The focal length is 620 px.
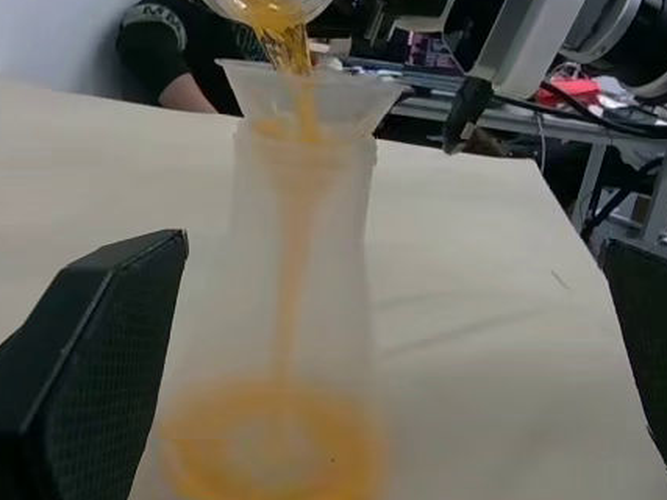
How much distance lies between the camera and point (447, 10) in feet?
0.732

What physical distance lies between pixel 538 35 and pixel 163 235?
17.0cm

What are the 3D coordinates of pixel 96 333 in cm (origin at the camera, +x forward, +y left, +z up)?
(6.8, 2.6, -0.9)

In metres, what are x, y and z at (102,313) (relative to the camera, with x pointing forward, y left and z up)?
(0.070, 0.026, -0.007)

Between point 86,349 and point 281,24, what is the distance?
14.4 centimetres

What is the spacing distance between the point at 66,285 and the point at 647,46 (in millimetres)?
341

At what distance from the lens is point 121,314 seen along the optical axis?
0.242ft

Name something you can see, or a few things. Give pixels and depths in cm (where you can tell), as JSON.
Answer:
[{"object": "orange pool", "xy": [271, 457], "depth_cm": 24.4}, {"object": "small clear funnel", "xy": [308, 91]}]

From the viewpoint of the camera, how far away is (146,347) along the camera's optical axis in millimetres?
82

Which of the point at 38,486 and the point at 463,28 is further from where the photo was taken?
the point at 463,28

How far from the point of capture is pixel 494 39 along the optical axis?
21.7cm

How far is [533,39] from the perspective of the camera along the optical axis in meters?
0.213

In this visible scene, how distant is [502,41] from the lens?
0.217m

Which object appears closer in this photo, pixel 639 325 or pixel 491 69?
pixel 639 325

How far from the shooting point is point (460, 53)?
0.233m

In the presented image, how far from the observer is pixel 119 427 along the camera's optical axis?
7.4 cm

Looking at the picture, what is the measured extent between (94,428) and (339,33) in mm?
198

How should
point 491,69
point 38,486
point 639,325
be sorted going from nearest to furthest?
point 38,486
point 639,325
point 491,69
